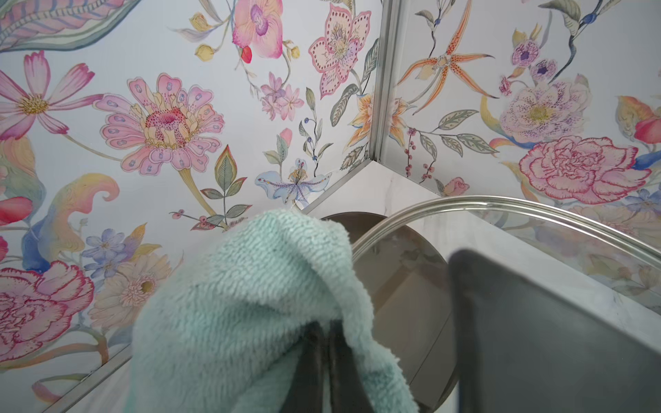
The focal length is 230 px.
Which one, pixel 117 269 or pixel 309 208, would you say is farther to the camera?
pixel 309 208

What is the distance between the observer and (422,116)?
59.1 cm

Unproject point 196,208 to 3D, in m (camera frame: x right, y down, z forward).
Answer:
(-0.237, 0.012, 0.418)

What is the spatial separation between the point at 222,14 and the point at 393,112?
46.5 centimetres

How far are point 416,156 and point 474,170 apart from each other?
0.500ft

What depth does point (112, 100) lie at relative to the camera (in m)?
0.28

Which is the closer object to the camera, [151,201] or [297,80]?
[151,201]

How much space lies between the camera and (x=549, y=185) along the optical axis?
470mm

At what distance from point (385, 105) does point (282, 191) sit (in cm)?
35.3

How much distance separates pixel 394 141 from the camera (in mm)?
695

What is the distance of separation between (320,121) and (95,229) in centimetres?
43.1

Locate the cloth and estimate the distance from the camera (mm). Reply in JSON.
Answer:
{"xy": [251, 304], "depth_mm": 89}

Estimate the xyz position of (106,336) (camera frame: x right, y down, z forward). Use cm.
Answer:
(-38.0, 21.7, 39.7)

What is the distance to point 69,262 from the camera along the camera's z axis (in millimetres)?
317

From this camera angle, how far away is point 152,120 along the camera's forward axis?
312mm

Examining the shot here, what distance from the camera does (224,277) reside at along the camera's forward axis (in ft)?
0.29

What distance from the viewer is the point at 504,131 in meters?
0.48

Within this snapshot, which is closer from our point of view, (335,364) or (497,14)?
(335,364)
